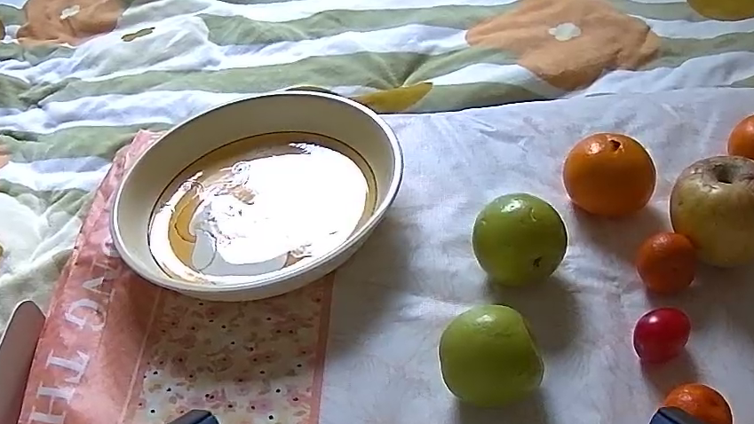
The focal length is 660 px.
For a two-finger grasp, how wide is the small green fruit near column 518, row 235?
54 millimeters.

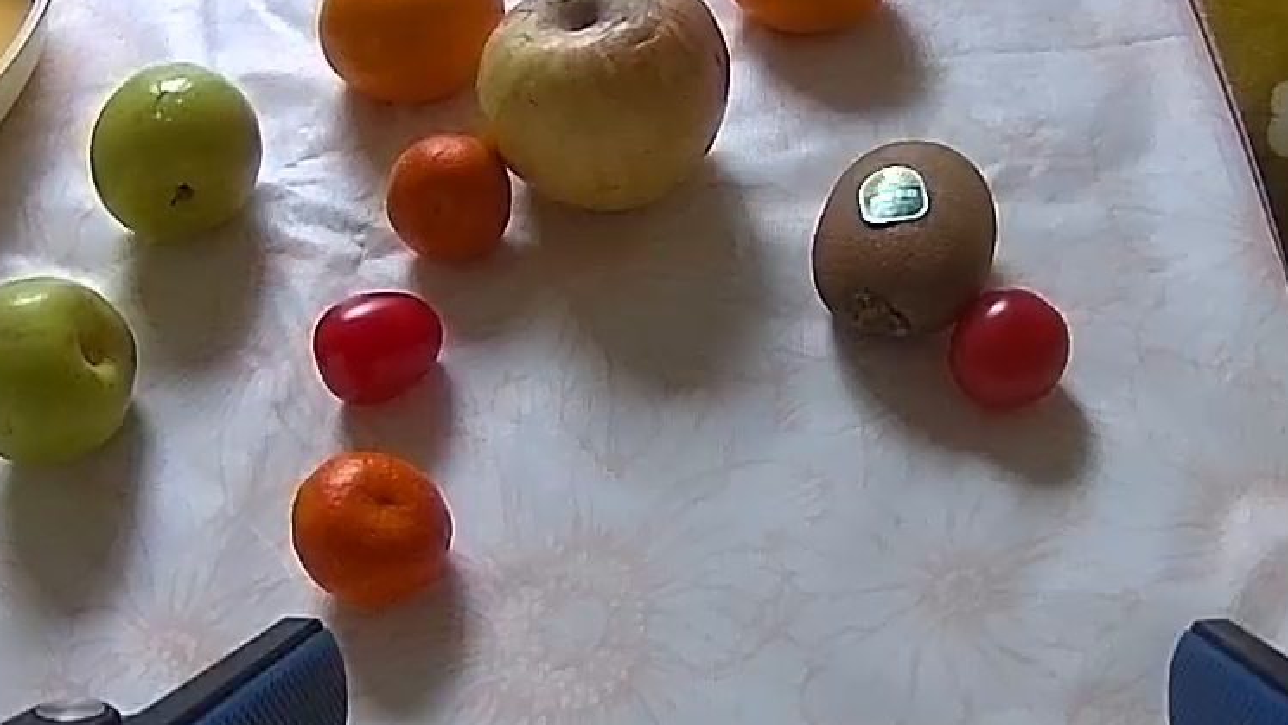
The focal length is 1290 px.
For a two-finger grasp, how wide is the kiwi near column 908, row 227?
49 millimeters.

